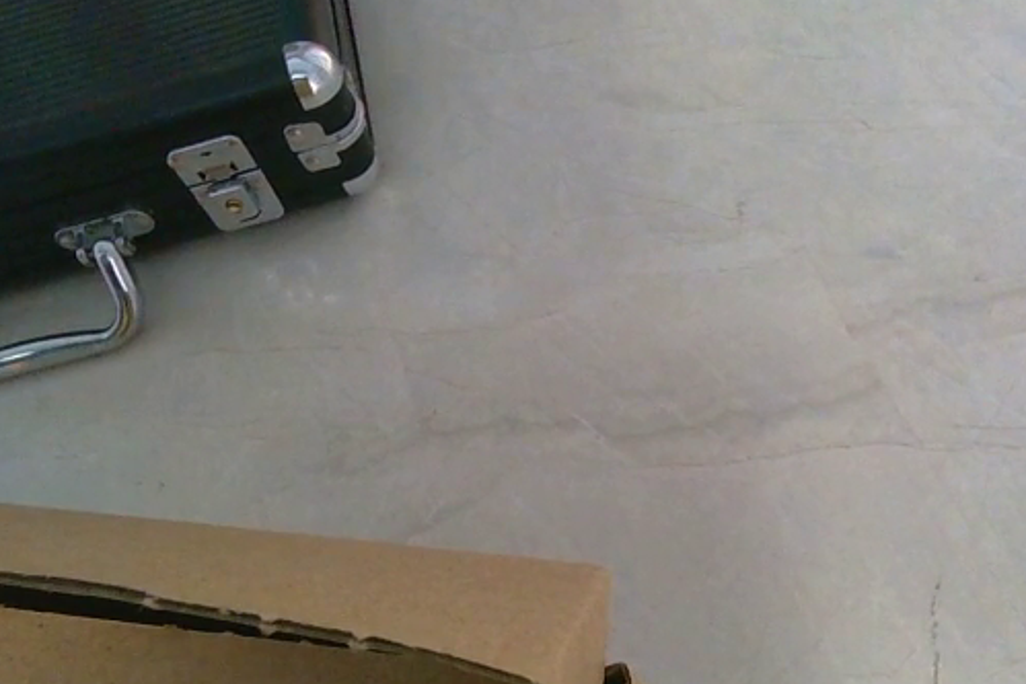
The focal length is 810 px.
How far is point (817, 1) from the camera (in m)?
0.341
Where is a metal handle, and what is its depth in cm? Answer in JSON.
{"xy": [33, 354], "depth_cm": 30.3}
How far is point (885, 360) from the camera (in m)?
0.269
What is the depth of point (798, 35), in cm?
33.4
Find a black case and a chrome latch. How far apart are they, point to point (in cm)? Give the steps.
Black case: pixel (153, 105), depth ≈ 26.9 cm
Chrome latch: pixel (216, 169), depth ≈ 28.6 cm
Gap across the image ≈ 2.1 cm
Depth gap = 28.6 − 26.9 = 1.7 cm
Straight-line distance = √(gap across the image² + depth gap²) = √(2.1² + 1.7²) = 2.7 cm
